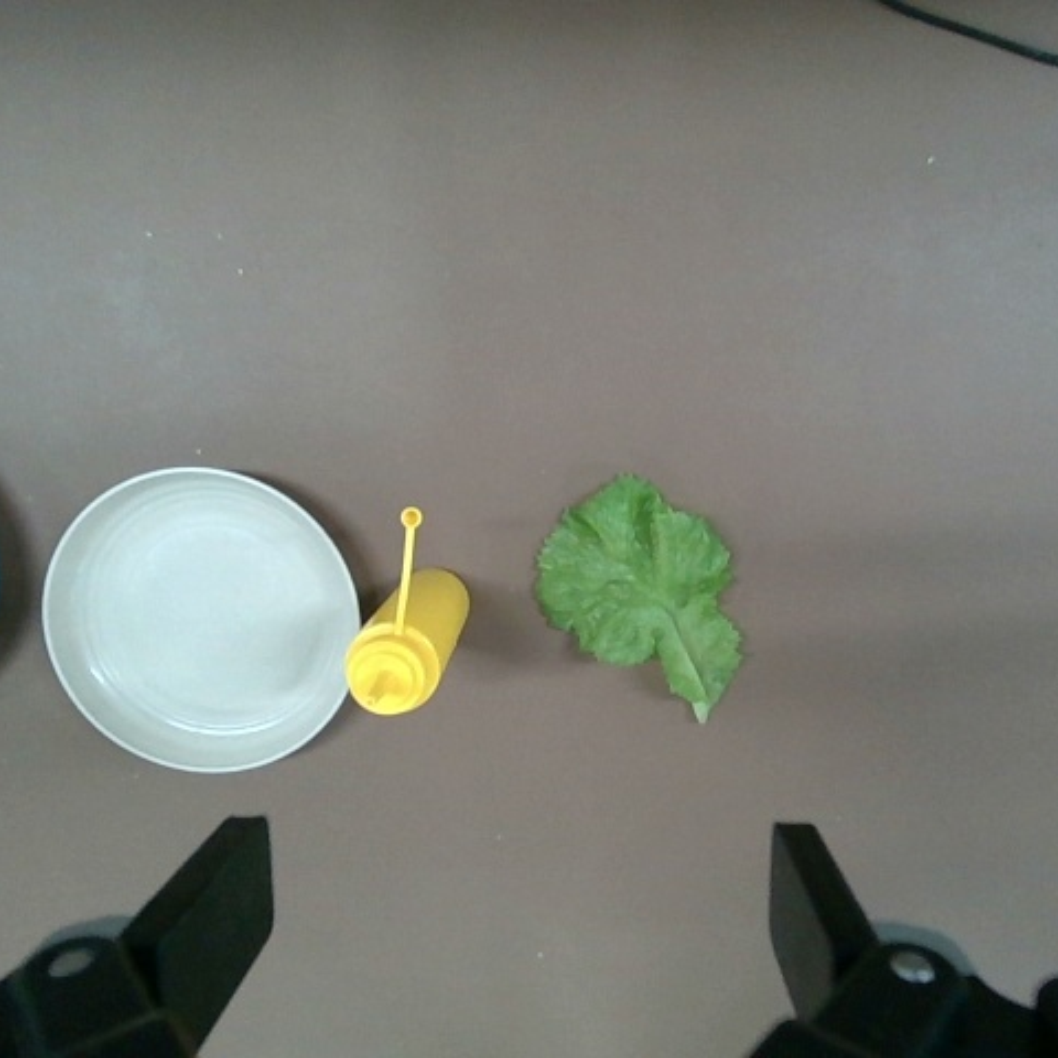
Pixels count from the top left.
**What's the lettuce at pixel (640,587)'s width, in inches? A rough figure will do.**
Approx. 6 in.

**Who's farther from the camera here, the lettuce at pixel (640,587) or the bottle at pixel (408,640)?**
The lettuce.

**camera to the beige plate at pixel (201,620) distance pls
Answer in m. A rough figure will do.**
Approx. 0.55 m.

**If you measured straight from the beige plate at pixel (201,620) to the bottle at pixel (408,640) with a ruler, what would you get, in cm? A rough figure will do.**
Approx. 21 cm.

